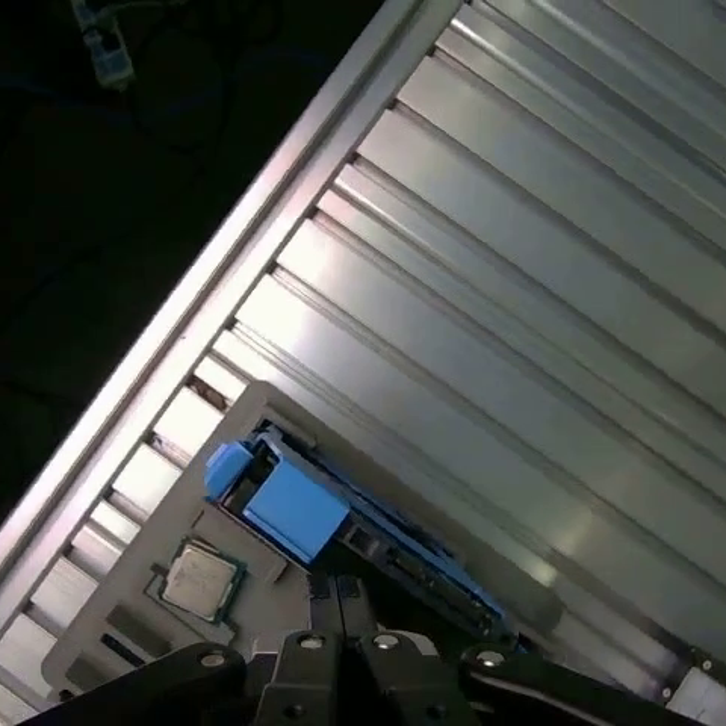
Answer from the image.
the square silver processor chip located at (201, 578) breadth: 3.6 centimeters
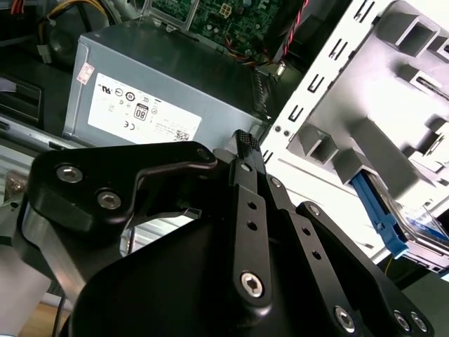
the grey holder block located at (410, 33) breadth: 5.4 centimeters
